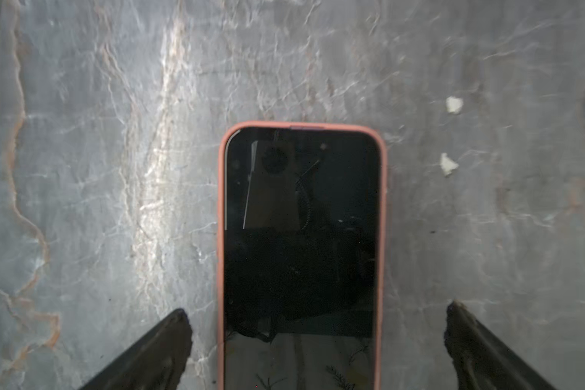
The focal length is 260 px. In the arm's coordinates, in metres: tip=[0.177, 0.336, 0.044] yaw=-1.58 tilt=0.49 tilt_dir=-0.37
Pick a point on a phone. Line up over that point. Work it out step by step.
Phone: pixel (301, 234)
Spot straight below the gripper: (301, 288)
Error right in the picture ~ 0.000 m
Error up in the picture ~ 0.025 m
Picture right, in the arm's axes = (cos(yaw), sin(yaw)) = (cos(-1.58), sin(-1.58)) = (-0.009, -1.000)
Picture up, in the arm's axes = (-sin(yaw), cos(yaw)) = (1.000, -0.009)
Move = error right * picture right + error up * picture up = 0.000 * (-0.009, -1.000) + 0.025 * (1.000, -0.009) = (0.025, 0.000) m
Goal = tip + move = (0.177, 0.336) + (0.025, 0.000) = (0.202, 0.336) m
Distance to move = sqrt(0.025**2 + 0.000**2) = 0.025 m
Lined up to begin with (within 0.02 m)? 0.025 >= 0.02, so no
